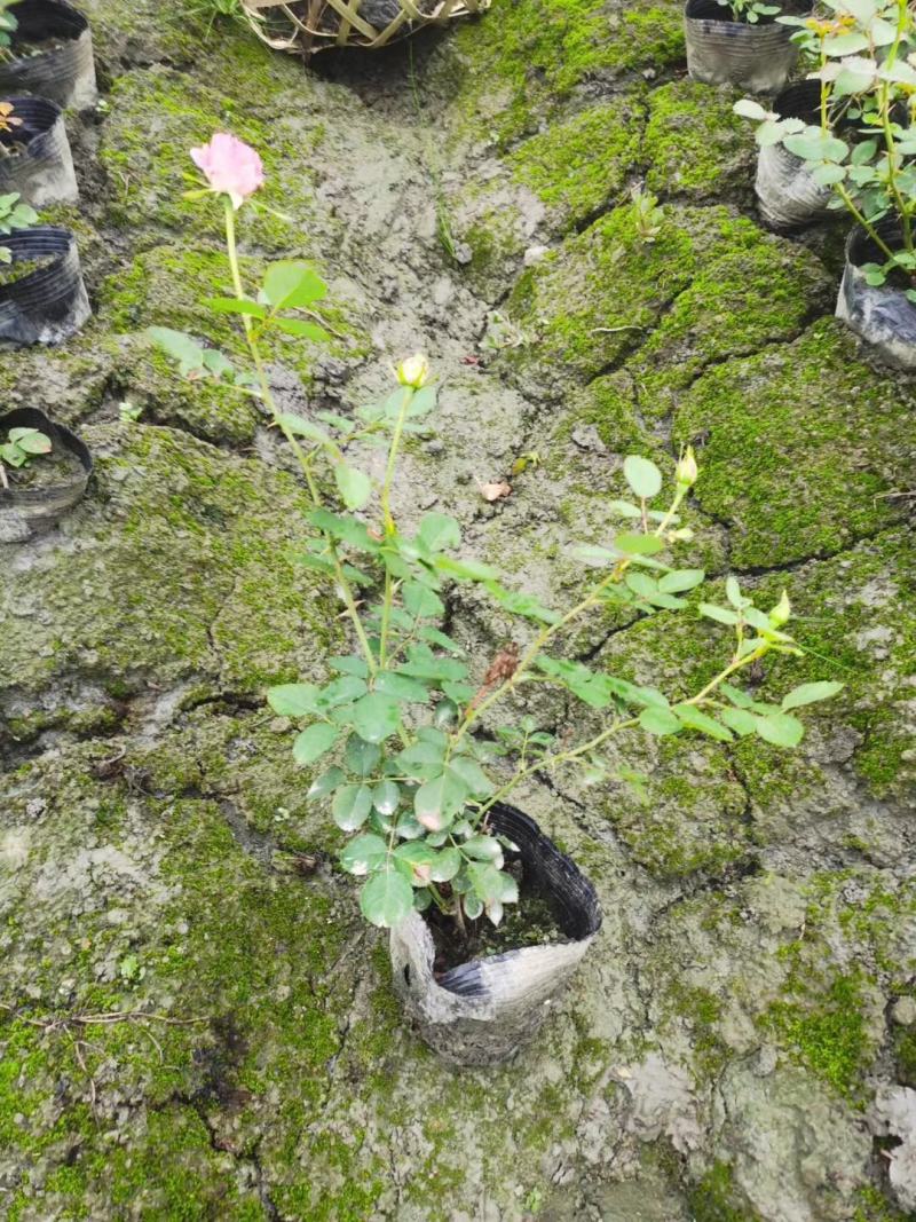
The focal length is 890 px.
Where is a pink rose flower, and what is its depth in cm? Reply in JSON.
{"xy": [230, 166], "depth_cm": 43.2}
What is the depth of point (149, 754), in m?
0.748
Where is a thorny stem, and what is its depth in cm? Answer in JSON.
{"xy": [289, 434], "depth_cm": 46.1}
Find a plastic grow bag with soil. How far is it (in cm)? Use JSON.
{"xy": [506, 979], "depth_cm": 57.5}
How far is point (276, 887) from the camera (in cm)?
70.6
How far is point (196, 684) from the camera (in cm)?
79.1
